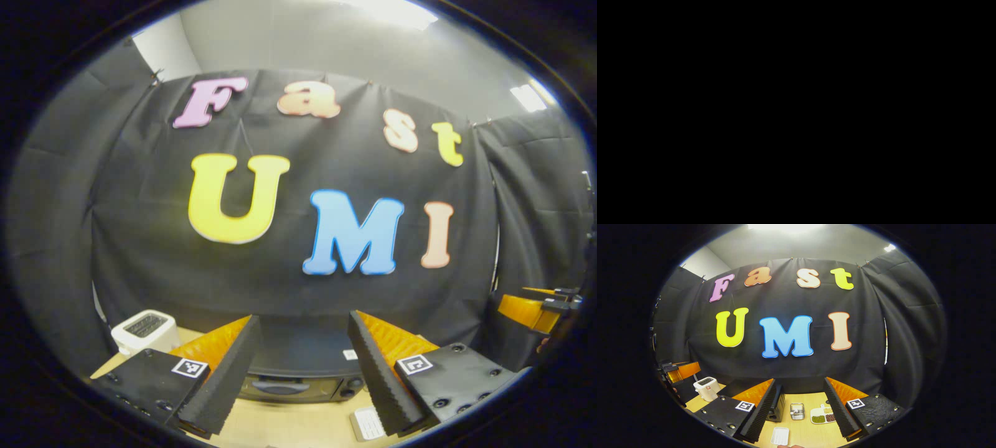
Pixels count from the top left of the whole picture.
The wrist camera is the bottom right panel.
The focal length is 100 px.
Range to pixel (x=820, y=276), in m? Maybe 0.627 m.
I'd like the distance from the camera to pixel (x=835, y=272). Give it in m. Estimated at 0.622 m.
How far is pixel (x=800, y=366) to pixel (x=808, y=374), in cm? approx 8.5 cm
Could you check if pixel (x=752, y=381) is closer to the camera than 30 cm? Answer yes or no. No.
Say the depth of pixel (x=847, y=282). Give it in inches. About 24.5 in.
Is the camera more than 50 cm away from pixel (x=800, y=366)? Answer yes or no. Yes.
